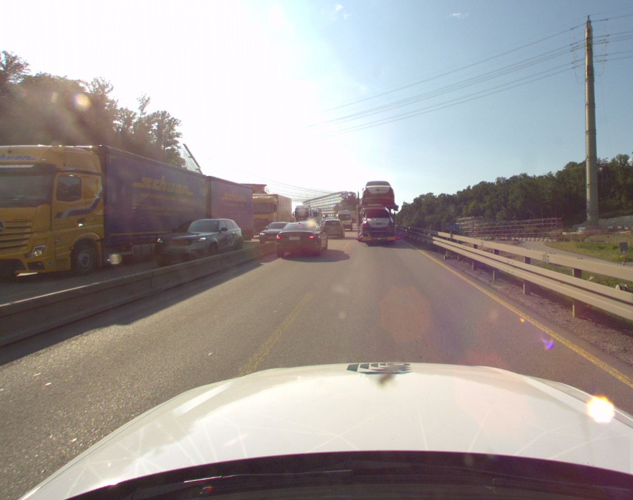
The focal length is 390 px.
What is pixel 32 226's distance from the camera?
11.5 m

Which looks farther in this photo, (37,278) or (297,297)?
(37,278)

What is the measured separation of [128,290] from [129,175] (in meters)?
7.95

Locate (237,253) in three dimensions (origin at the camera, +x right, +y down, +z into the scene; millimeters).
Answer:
(-2656, 96, 14288)

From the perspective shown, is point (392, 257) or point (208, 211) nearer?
point (392, 257)

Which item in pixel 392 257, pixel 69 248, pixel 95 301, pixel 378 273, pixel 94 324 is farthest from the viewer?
pixel 392 257

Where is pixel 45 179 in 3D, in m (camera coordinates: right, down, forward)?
(-8.32, -2.26, 13.40)

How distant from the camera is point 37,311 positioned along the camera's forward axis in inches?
239

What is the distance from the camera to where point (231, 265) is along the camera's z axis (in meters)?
13.5

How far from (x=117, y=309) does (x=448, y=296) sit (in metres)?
6.08

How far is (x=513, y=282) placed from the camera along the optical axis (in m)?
9.34

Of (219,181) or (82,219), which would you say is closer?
(82,219)

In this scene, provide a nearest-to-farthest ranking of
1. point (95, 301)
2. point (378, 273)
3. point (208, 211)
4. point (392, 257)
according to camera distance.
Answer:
1. point (95, 301)
2. point (378, 273)
3. point (392, 257)
4. point (208, 211)

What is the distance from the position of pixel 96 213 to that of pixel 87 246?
1.10 meters

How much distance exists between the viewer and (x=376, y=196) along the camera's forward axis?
21.1m

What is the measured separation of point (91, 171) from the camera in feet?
42.5

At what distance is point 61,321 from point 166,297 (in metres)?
2.12

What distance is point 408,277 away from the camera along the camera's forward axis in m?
9.88

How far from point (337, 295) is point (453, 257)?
7894 mm

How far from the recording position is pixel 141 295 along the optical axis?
8.45 meters

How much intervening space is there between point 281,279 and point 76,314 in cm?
464

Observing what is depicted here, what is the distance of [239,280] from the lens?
10560 mm

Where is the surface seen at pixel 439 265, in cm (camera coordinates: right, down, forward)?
(398, 51, 1200)
